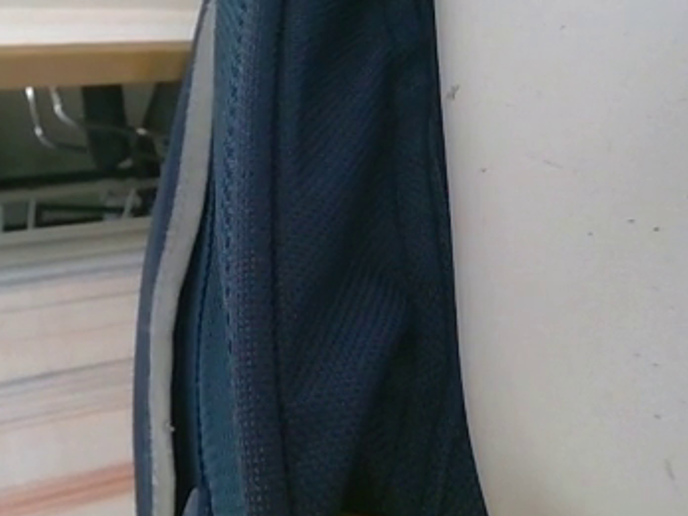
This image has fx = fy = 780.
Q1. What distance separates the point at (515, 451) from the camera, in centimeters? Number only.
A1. 8

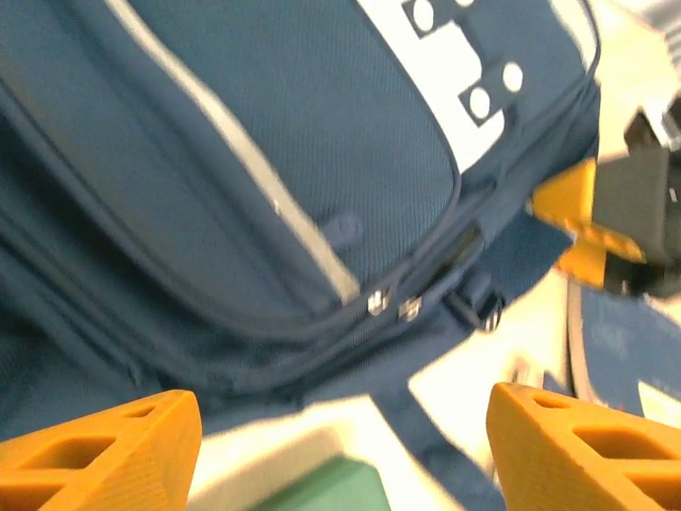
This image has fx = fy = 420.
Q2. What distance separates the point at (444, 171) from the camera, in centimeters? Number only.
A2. 20

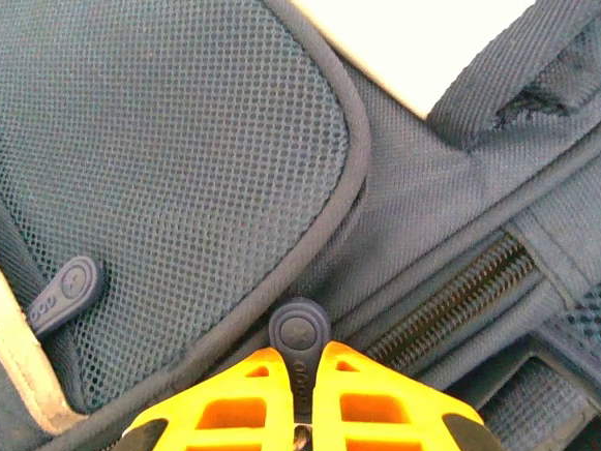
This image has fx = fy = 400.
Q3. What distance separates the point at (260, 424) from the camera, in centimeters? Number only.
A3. 7

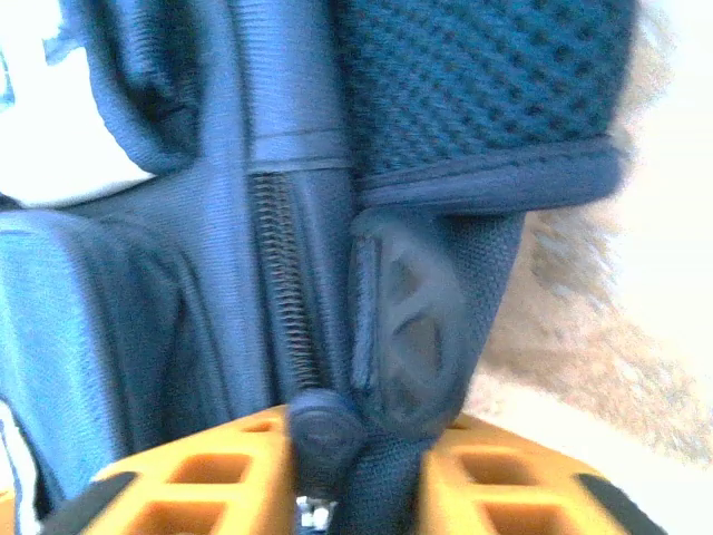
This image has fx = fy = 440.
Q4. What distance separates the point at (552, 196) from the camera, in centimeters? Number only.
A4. 6

